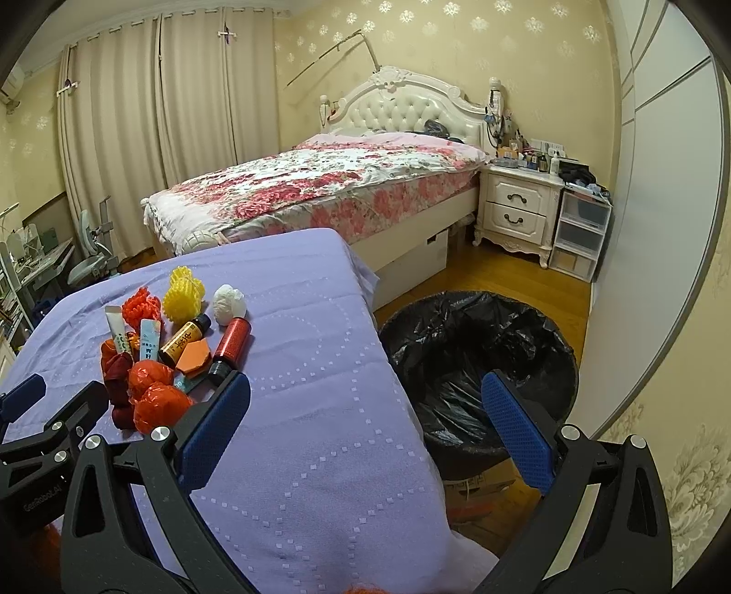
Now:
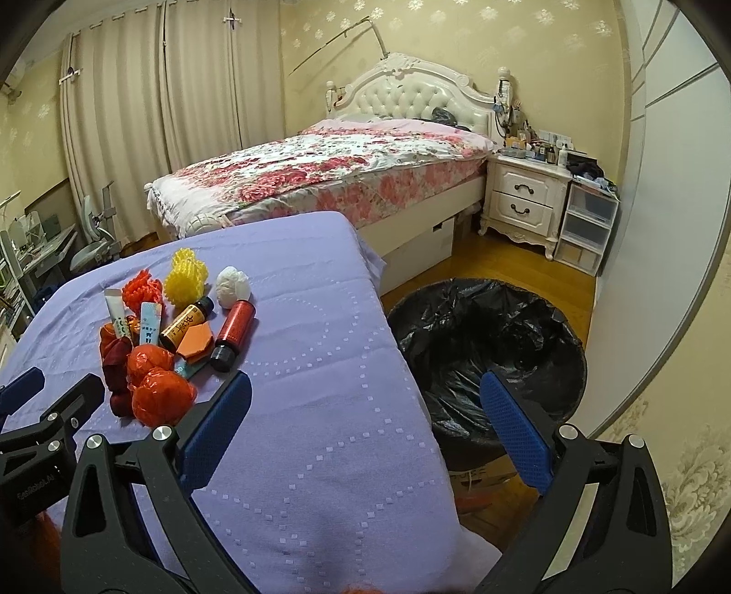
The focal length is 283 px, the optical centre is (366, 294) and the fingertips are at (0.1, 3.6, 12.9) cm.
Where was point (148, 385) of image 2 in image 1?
[149, 399]
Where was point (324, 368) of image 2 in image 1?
[318, 382]
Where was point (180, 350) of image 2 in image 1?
[179, 365]
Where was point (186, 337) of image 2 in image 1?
[185, 353]
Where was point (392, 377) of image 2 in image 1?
[382, 390]
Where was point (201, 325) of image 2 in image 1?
[199, 341]
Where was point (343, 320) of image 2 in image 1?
[336, 336]
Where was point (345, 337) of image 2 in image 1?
[337, 352]
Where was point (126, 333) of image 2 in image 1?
[127, 349]
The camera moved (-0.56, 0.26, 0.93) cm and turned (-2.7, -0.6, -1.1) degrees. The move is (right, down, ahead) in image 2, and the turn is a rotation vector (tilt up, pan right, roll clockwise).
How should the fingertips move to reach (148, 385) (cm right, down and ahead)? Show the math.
Match in image 1: (149, 399)
Lens distortion: too large to triangulate
Depth by eye ≈ 14.4 cm
Right of the camera ≈ -15.0 cm
Down from the camera ≈ 6.3 cm
From the fingertips = (right, down, depth) - fingertips = (-15.0, 6.3, 14.4) - (0.1, 3.6, 12.9) = (-15.1, 2.7, 1.5) cm
If I closed now, would that point be between the fingertips? no
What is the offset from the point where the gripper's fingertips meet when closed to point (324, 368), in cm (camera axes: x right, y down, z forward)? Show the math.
Match in image 1: (318, 382)
Lens distortion: small
With the camera's turn undone = (318, 382) rotated by (2.7, 0.6, 1.1) degrees = (320, 367)
Shift in x = 320 - 324 = -4 px, too small to triangulate
Depth by eye ≈ 20.8 cm
Right of the camera ≈ -3.2 cm
Down from the camera ≈ 5.6 cm
From the fingertips = (right, down, depth) - fingertips = (-3.2, 5.6, 20.8) - (0.1, 3.6, 12.9) = (-3.3, 2.0, 7.9) cm
If I closed now, would that point be between the fingertips? no
